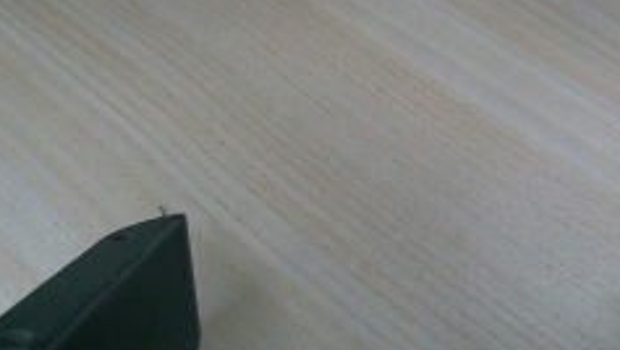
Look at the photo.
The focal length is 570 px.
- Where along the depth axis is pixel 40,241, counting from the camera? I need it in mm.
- 120 millimeters
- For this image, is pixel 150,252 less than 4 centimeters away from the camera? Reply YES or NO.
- NO
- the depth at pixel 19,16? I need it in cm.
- 15.3 centimeters
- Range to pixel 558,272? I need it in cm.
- 10.0 centimeters
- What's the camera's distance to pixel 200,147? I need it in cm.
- 12.6 centimeters
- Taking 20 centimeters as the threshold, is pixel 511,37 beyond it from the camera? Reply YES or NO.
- NO
